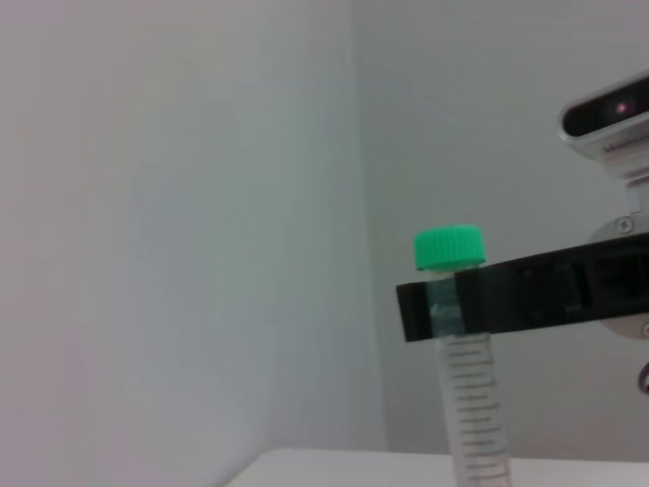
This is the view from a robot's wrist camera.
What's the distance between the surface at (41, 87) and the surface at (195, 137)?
Just about 15.9 cm.
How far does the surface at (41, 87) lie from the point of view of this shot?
That's 44.0 cm.
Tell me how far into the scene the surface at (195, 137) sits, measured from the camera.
57.6 cm.
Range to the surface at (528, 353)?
Estimated at 75.2 cm.
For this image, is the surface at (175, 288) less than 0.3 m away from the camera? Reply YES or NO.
NO
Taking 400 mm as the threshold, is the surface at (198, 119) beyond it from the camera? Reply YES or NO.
YES
